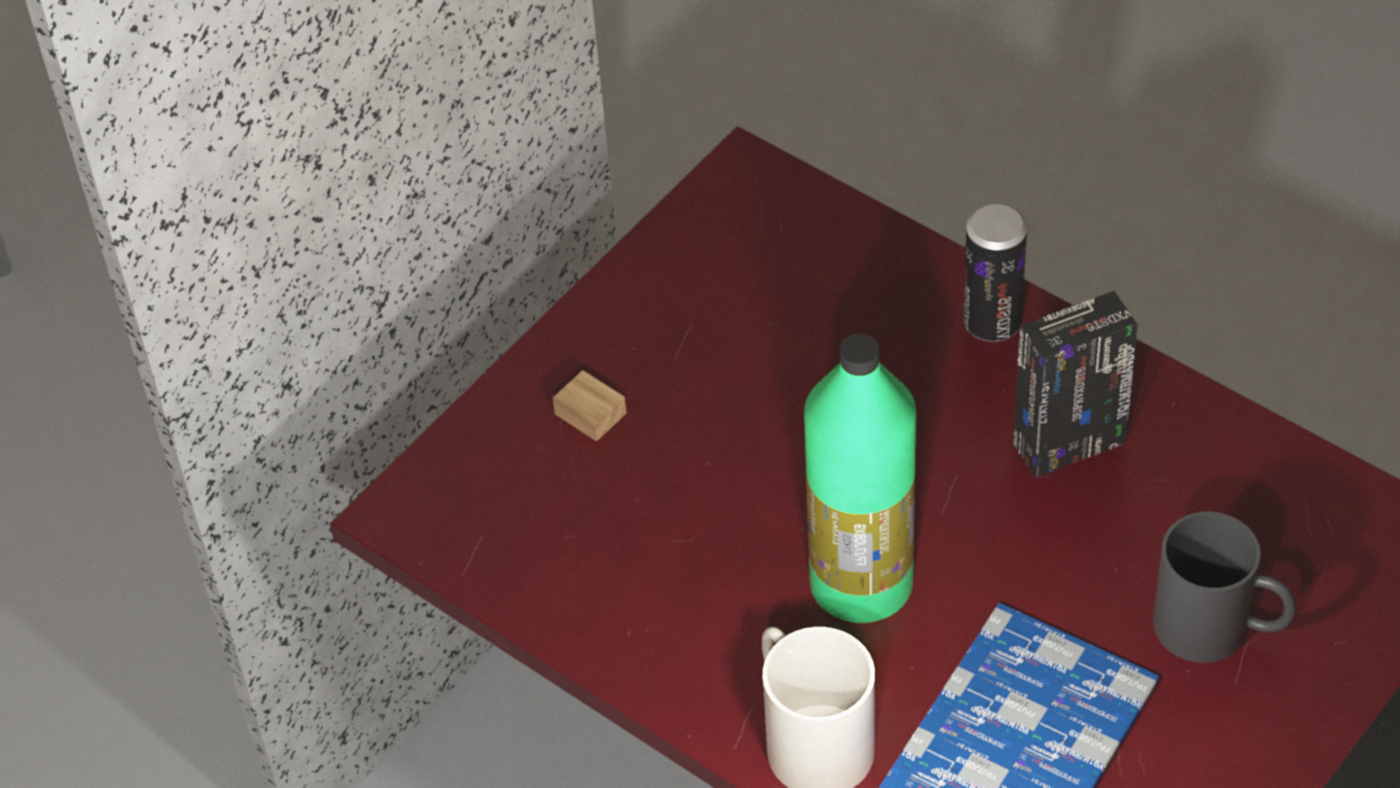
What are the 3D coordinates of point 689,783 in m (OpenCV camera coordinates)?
(-0.012, 0.428, 3.323)

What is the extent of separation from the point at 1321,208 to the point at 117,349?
1515mm

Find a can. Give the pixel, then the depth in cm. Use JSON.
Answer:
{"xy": [994, 272], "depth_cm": 264.9}

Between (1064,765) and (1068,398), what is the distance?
0.320 m

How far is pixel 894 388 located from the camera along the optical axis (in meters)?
2.363

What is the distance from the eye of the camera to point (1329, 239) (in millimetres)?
3768

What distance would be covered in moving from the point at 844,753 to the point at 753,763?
98 mm

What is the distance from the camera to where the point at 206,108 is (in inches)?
99.36

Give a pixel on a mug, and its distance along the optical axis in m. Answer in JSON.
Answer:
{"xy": [818, 690], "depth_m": 2.474}

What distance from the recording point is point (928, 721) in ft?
8.108

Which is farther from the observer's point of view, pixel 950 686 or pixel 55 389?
pixel 55 389

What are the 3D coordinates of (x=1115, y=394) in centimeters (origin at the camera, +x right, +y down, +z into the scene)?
(35.5, 0.0, 258.6)

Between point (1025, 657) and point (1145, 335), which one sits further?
point (1145, 335)

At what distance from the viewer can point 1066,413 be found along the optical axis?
2576 mm

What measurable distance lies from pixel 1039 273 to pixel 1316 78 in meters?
0.498

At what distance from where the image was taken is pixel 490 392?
271.9 centimetres

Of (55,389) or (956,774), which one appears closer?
(956,774)

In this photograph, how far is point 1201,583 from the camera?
2.547m

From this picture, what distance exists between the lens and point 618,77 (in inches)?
157.49
